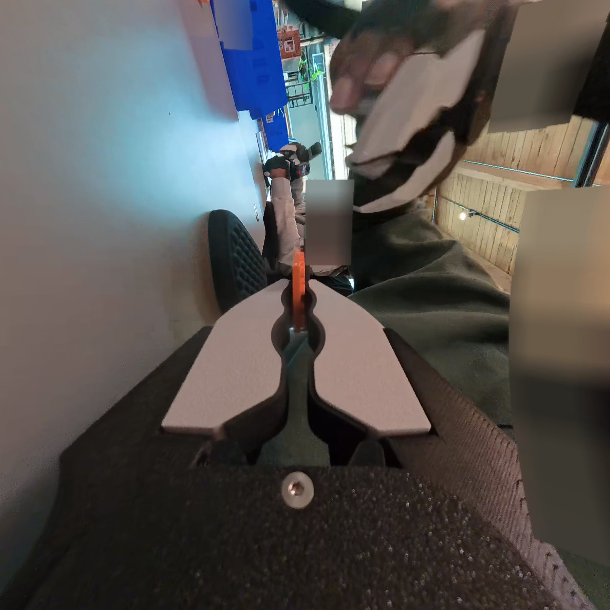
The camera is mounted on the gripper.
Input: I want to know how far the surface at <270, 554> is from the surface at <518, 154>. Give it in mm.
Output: Roughly 4426 mm in a straight line.
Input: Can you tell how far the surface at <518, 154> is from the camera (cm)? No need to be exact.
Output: Close to 322 cm.
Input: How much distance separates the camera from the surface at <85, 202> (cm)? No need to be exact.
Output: 11 cm, roughly.
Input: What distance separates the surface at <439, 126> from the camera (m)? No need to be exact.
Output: I'd say 0.17 m.
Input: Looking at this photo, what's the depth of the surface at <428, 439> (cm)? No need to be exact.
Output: About 6 cm.
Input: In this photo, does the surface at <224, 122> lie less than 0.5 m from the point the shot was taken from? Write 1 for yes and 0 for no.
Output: 1
